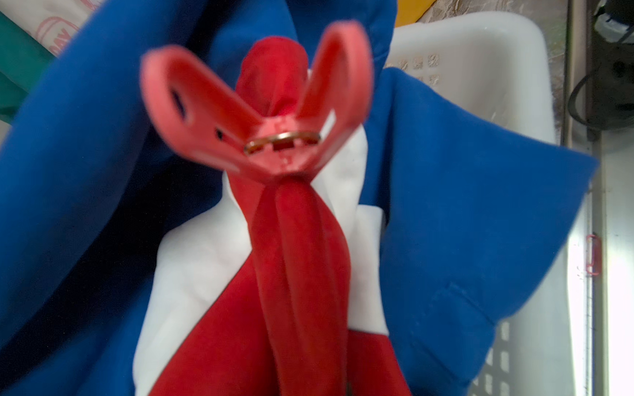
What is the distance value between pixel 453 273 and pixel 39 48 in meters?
0.287

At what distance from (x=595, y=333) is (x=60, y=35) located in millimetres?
409

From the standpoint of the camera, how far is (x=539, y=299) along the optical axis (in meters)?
0.090

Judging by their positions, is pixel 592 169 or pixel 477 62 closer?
pixel 592 169

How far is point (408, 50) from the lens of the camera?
169 mm

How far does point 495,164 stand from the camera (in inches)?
3.49

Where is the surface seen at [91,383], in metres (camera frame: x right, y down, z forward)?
(-0.083, 0.064, 0.089)

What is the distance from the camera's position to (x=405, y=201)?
97mm

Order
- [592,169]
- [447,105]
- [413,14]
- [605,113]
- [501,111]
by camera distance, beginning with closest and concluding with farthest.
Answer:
[592,169] → [447,105] → [501,111] → [605,113] → [413,14]

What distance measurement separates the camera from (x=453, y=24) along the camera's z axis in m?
0.152

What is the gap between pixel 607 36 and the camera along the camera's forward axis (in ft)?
0.690

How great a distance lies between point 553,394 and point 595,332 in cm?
12.1

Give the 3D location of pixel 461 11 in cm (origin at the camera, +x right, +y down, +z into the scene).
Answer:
(17.2, -20.9, 29.4)

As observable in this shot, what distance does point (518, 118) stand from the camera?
120 mm

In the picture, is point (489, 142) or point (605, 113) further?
point (605, 113)

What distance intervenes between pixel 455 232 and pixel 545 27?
0.289 meters

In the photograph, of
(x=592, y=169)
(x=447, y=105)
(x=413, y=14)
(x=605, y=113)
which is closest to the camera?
(x=592, y=169)

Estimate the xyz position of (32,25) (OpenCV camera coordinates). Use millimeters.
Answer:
(-194, -111, 166)

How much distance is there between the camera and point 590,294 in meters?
0.160

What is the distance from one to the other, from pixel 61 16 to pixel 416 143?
256 millimetres

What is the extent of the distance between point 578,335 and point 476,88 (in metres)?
0.161

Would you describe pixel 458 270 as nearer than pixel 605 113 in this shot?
Yes

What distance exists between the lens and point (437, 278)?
8.2 centimetres
